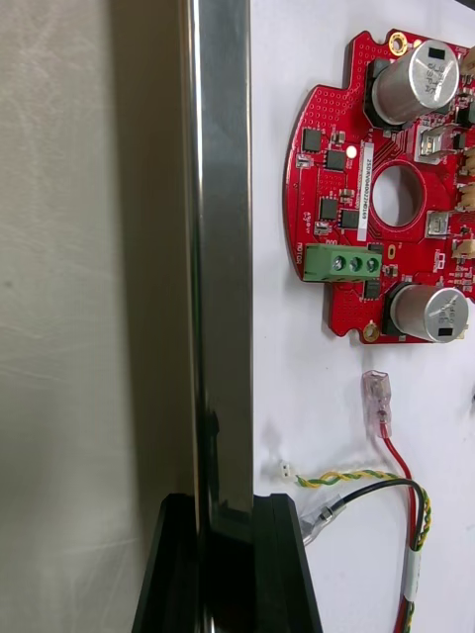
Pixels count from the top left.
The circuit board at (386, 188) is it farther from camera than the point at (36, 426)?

yes

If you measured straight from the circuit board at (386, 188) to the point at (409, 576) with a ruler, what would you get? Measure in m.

Roughly 0.163 m.

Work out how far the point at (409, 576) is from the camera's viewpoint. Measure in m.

Somewhere near 0.169 m.

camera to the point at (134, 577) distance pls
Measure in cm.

It's 10.7 cm away.

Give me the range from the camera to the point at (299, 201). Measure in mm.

The camera is 120 mm from the point at (299, 201).

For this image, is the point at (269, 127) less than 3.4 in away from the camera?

no

